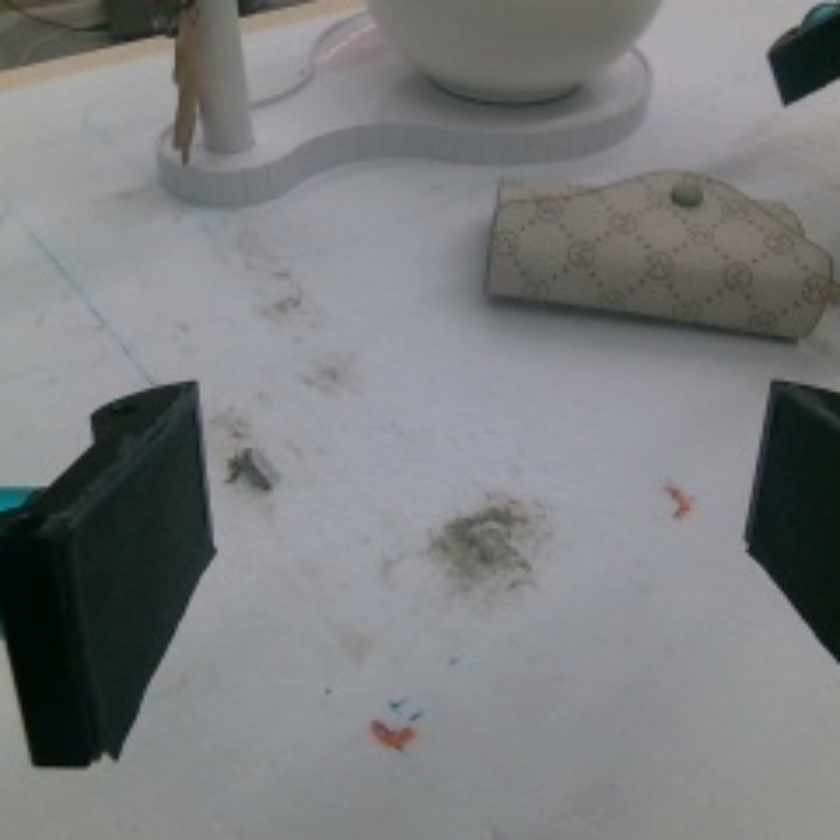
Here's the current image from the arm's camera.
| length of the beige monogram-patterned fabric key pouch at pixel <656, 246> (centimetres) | 10.6 |
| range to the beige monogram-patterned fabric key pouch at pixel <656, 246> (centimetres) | 24.1 |
